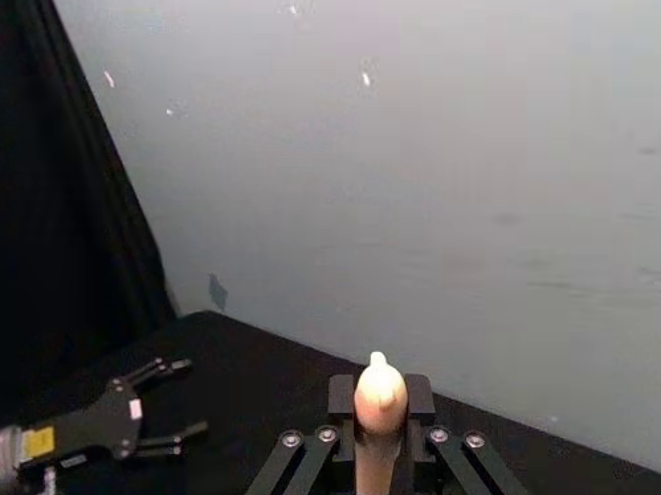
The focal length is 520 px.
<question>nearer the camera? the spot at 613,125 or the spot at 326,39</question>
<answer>spot at 613,125</answer>
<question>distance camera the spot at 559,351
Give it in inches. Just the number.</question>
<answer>18.1</answer>
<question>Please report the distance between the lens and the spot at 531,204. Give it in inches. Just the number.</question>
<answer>16.5</answer>
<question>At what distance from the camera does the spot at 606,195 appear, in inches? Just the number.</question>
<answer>14.6</answer>
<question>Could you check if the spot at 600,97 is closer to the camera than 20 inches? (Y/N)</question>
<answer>Y</answer>
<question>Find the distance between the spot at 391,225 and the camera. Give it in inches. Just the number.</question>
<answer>21.8</answer>
